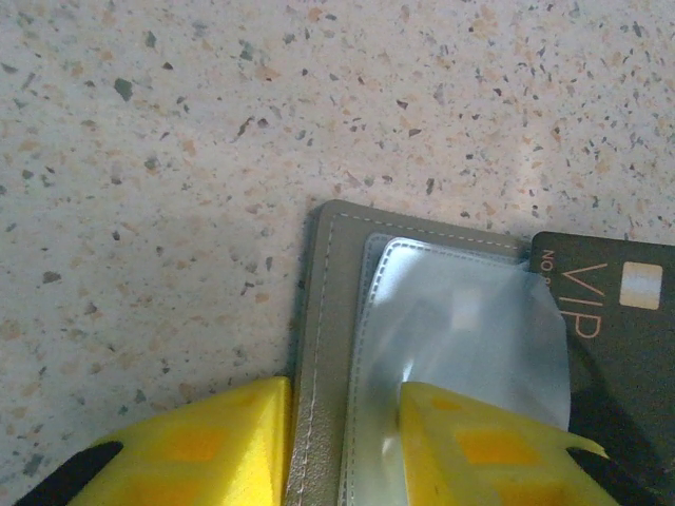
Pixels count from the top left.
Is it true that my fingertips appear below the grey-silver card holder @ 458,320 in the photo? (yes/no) Yes
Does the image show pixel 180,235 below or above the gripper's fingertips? Above
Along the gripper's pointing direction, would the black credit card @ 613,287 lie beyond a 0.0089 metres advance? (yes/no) Yes
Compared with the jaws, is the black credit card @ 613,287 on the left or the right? right
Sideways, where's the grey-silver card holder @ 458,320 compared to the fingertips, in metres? right by 0.029
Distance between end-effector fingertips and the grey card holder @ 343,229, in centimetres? 4.0
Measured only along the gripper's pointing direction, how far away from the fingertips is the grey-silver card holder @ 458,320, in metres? 0.017
